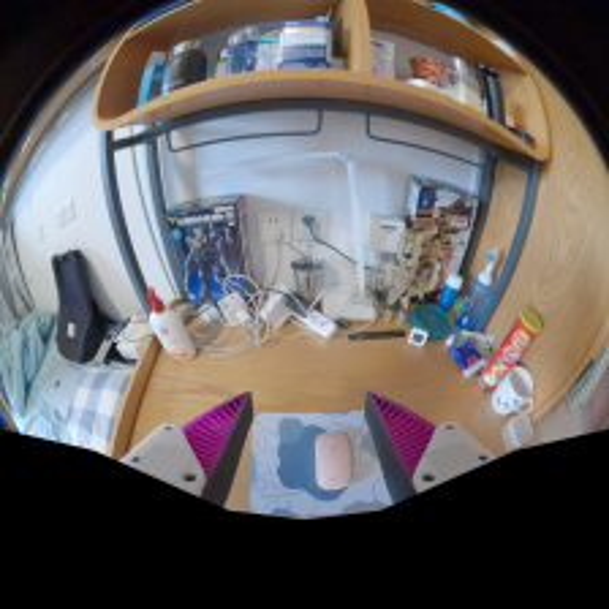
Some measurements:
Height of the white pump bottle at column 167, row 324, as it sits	16 centimeters.
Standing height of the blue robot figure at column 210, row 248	25 centimeters.
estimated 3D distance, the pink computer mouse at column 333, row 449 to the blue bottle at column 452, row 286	53 centimeters.
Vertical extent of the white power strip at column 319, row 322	5 centimeters.
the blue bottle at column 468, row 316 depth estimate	57 centimeters.
